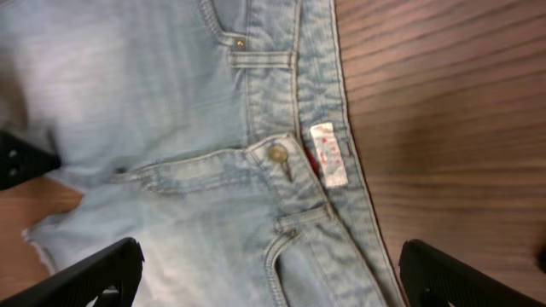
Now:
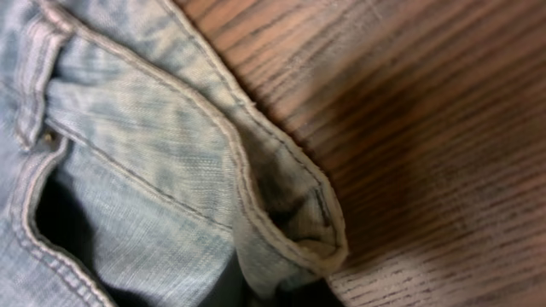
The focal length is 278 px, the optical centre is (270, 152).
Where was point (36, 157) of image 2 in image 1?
[284, 237]
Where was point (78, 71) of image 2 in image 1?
[326, 225]
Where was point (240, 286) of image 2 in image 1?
on the gripper
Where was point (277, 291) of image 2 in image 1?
out of view
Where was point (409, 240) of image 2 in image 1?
out of view
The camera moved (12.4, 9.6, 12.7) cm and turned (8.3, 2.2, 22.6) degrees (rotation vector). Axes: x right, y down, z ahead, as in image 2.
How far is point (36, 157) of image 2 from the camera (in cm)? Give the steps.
Match in image 1: (284, 237)
Lens distortion: small
Without the rotation = (284, 237) rotated by (-8.3, -2.2, -22.6) degrees = (315, 271)
Parallax in x = 315 - 36 = 279 px
Pixels from centre = 315 - 270 = 45 px
Depth = (focal length · move right - pixels from centre · move ahead) / parallax = (278 · 12.4 - 45 · 12.7) / 279 = (3447.2 - 571.5) / 279 = 2875.7 / 279 = 10.3 cm
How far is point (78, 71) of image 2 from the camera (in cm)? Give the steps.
Match in image 1: (326, 225)
Lens distortion: small
Without the rotation = (326, 225) rotated by (-8.3, -2.2, -22.6) degrees = (350, 241)
Parallax in x = 350 - 78 = 272 px
Pixels from centre = 350 - 270 = 80 px
Depth = (focal length · move right - pixels from centre · move ahead) / parallax = (278 · 12.4 - 80 · 12.7) / 272 = (3447.2 - 1016) / 272 = 2431.2 / 272 = 8.9 cm
